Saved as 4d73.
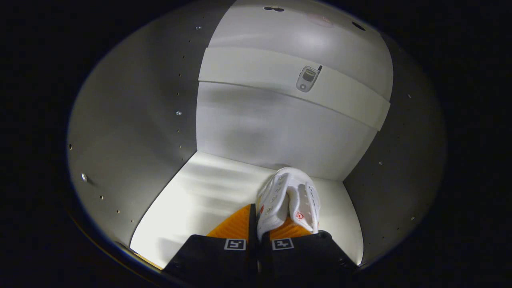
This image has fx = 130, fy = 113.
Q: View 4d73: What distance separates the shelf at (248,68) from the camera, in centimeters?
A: 15.9 centimeters
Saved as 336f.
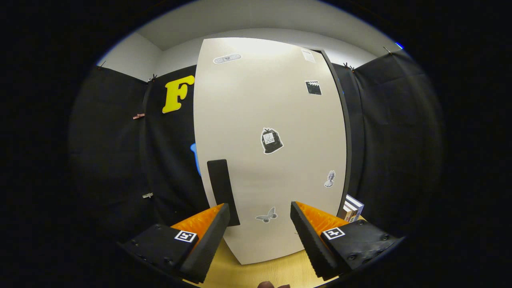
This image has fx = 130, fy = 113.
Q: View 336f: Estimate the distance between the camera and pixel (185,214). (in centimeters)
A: 75.5 centimeters
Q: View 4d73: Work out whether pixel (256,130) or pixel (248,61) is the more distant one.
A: pixel (256,130)
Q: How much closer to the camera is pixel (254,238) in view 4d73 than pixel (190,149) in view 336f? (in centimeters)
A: 67.9 centimeters
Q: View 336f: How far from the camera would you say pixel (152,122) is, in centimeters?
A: 70.3 centimeters
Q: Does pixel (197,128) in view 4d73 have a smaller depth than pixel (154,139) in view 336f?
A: yes
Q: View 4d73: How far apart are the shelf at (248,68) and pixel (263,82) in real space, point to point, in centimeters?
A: 3.6 centimeters
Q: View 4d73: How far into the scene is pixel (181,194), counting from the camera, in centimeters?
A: 16.2 centimeters
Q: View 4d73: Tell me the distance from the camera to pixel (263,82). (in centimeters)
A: 17.1 centimeters
